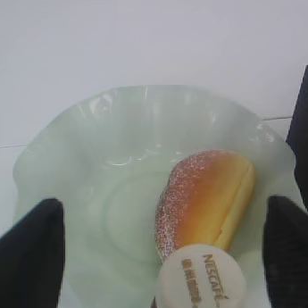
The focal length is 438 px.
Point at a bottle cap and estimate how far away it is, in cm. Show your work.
Location: (203, 283)
Edges: (156, 292), (244, 292)
Span in pixels = 244 − 156 = 88 px
True span ≈ 3.1 cm
Distance from the camera = focal length × true span ÷ span in pixels = 438 × 3.1 ÷ 88 = 15.4 cm
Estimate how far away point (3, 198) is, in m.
0.39
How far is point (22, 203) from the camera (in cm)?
31.6
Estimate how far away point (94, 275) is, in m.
0.32
